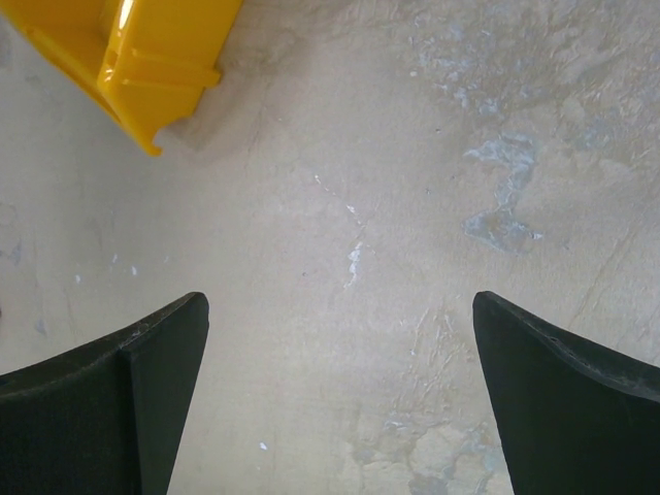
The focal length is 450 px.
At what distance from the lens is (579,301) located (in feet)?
0.693

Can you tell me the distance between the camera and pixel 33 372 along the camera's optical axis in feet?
0.271

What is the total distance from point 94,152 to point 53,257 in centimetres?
11.2

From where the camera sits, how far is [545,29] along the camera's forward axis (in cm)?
19.8

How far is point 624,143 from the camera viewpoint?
192mm

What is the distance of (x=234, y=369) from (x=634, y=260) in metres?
0.254

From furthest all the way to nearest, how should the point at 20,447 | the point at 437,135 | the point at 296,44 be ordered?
the point at 296,44 > the point at 437,135 > the point at 20,447

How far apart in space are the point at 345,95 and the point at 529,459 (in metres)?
0.199

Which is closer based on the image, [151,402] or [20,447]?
[20,447]

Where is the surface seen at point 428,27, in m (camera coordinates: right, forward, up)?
(0.049, 0.220, 0.109)

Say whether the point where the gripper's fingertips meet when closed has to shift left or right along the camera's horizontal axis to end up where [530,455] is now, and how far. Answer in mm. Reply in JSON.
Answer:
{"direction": "right", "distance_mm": 44}

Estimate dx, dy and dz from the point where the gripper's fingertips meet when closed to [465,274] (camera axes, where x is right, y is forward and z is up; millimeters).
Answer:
(68, 84, 3)

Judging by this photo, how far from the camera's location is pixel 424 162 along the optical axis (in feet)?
0.765

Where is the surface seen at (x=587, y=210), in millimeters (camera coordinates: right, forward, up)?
(119, 203, 17)

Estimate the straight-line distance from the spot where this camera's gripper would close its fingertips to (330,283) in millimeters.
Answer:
123

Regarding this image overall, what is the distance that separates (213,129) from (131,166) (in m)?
0.082

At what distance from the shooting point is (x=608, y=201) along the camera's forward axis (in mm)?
198

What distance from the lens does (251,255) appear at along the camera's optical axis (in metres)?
0.296

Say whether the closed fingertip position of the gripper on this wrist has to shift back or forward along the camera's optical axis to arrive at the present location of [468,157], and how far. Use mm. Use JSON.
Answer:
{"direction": "forward", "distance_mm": 73}

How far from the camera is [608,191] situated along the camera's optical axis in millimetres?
197

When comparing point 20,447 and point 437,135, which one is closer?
point 20,447

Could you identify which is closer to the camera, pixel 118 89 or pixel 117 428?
pixel 117 428

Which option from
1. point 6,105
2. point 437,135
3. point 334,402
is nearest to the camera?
point 437,135

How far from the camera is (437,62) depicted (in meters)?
0.221

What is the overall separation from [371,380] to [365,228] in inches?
3.68

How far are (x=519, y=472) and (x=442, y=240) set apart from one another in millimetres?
141

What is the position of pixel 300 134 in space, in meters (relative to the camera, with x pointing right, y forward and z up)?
(-0.017, 0.263, 0.066)
